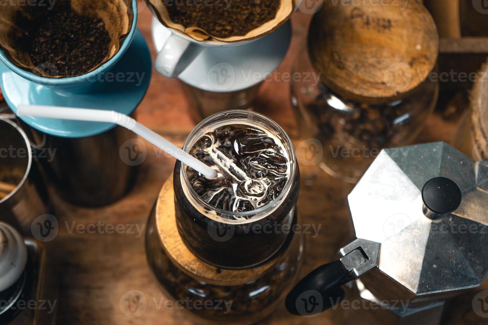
Q: How much is the width of the white plastic straw seen at <121, 122>? In m, please. Tell me briefly.
A: I'd estimate 0.006 m.
Q: I'm wondering whether the black moka pot handle seen at <332, 279> is less wide than 0.05 m.
A: yes
Q: Which has the lower depth value, the white plastic straw seen at <121, 122> or the white ceramic coffee dripper seen at <218, 58>? Tell me briefly.
A: That would be the white plastic straw.
